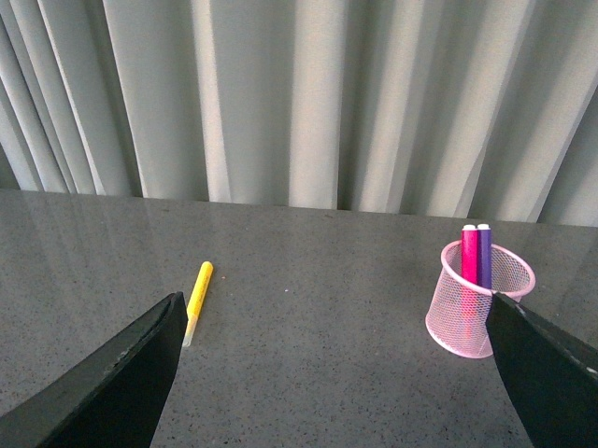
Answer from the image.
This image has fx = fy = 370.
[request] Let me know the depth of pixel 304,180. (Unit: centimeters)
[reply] 64.7 centimetres
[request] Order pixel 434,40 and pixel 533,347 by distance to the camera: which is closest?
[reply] pixel 533,347
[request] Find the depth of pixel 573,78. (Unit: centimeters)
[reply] 53.7 centimetres
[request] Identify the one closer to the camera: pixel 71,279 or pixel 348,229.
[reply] pixel 71,279
